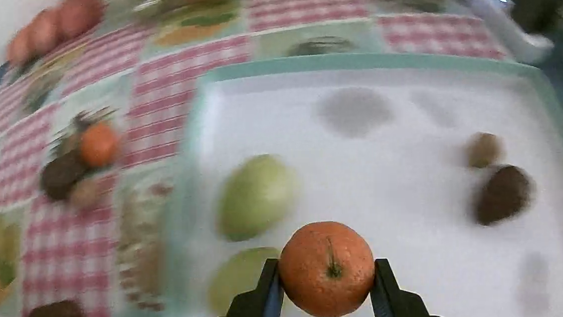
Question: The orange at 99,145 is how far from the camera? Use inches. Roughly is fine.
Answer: 7 inches

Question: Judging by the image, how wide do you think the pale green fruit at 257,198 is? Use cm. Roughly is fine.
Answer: 5 centimetres

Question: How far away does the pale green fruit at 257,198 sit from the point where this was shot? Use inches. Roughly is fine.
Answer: 6 inches

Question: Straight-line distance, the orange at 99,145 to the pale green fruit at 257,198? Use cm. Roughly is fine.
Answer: 15 centimetres

